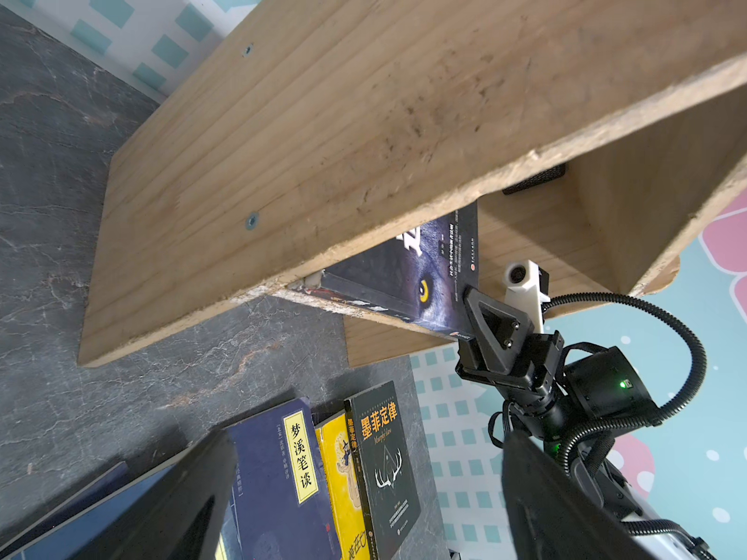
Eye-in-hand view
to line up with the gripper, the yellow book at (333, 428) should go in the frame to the right.
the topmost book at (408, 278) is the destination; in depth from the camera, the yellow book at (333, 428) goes closer
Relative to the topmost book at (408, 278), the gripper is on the left.
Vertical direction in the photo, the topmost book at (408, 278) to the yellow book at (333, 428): down.
